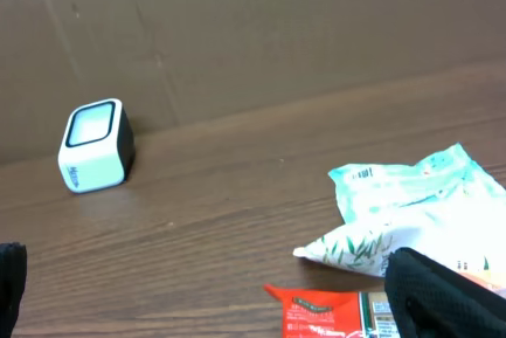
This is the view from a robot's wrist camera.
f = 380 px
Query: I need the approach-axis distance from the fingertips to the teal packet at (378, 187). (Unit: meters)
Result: 0.215m
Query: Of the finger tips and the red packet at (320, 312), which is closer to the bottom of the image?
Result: the red packet at (320, 312)
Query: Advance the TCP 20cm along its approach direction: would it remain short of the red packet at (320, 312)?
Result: no
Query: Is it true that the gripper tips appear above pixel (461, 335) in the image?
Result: yes
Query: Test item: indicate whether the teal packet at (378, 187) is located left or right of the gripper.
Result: right
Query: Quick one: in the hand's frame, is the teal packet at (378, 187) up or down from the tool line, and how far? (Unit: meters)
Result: down by 0.120m
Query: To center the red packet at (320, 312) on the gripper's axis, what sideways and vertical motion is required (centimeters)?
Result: right by 6.8cm, down by 12.5cm
